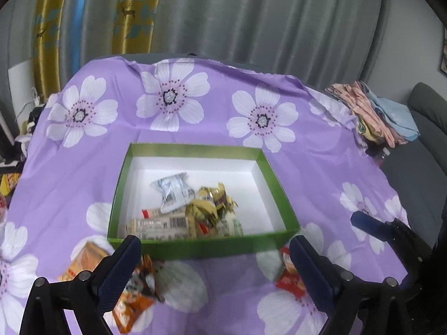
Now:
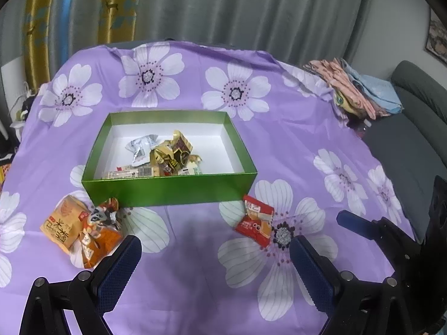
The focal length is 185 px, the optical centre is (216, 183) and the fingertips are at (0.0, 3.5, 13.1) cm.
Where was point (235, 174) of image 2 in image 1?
[281, 232]
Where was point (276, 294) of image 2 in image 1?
out of view
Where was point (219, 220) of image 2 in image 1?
[257, 273]
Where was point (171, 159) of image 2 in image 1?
[214, 216]
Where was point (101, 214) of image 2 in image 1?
[136, 280]
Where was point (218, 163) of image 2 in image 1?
[252, 207]
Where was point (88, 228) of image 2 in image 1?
[123, 297]
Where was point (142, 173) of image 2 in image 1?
[175, 224]
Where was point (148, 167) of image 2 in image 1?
[180, 216]
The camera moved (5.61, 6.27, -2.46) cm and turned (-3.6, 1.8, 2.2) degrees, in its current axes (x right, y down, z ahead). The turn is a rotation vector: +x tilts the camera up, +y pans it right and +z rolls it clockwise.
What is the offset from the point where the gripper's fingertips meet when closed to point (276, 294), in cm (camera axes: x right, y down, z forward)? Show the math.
Match in image 1: out of view, so can't triangulate
Depth by eye ≈ 21.8 cm
Right of the camera ≈ 8.6 cm
Down from the camera ≈ 15.7 cm
From the fingertips = (right, down, depth) - fingertips = (8.6, 15.7, 21.8) - (0.0, 3.5, 13.1) = (8.6, 12.2, 8.7) cm
Would the fingertips close on that exact spot? no
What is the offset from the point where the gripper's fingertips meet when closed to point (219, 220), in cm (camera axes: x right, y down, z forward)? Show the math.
Match in image 1: (257, 273)
Lens distortion: too large to triangulate
Depth by eye ≈ 29.5 cm
Right of the camera = (x - centre x) * depth / focal length = (219 - 216) * 29.5 / 185 = 0.5 cm
Down from the camera = (y - centre y) * depth / focal length = (220 - 183) * 29.5 / 185 = 5.9 cm
From the fingertips = (right, down, depth) - fingertips = (0.5, 5.9, 29.5) - (0.0, 3.5, 13.1) = (0.5, 2.4, 16.4) cm
Would the fingertips close on that exact spot? no
